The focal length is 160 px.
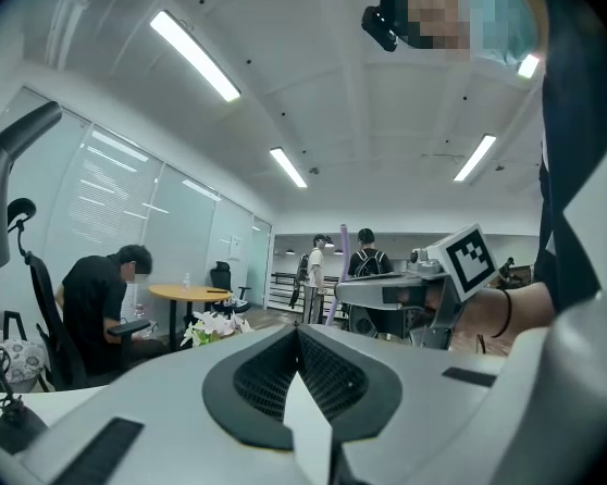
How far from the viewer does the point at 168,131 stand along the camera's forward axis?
5.343 ft

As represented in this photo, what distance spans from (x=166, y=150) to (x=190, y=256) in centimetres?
161.0

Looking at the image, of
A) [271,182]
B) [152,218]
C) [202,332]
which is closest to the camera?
[202,332]

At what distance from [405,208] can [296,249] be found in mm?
3663

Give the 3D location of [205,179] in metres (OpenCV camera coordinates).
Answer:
(-1.643, -1.066, 2.384)

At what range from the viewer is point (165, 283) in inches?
69.25

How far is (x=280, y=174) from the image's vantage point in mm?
3956

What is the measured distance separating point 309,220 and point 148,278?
368.7 cm

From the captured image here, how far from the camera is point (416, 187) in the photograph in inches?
148.43

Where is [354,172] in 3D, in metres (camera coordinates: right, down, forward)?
(1.304, -1.786, 3.938)

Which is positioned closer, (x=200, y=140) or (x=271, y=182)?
(x=200, y=140)

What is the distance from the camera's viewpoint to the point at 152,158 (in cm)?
151.2

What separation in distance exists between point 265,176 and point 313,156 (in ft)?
4.387

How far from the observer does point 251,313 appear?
3448 mm

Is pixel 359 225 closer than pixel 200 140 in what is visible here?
No

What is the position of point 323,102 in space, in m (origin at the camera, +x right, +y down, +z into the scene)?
(0.364, -2.280, 2.204)

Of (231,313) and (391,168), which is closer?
(231,313)

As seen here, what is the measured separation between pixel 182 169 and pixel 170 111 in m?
0.937

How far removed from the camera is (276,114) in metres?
2.419

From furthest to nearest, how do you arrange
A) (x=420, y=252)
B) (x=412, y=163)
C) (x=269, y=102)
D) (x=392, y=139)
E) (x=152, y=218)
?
(x=412, y=163) → (x=392, y=139) → (x=269, y=102) → (x=152, y=218) → (x=420, y=252)

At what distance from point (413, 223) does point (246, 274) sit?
4.109 meters

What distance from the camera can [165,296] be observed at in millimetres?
1223

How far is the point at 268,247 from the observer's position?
14.255ft
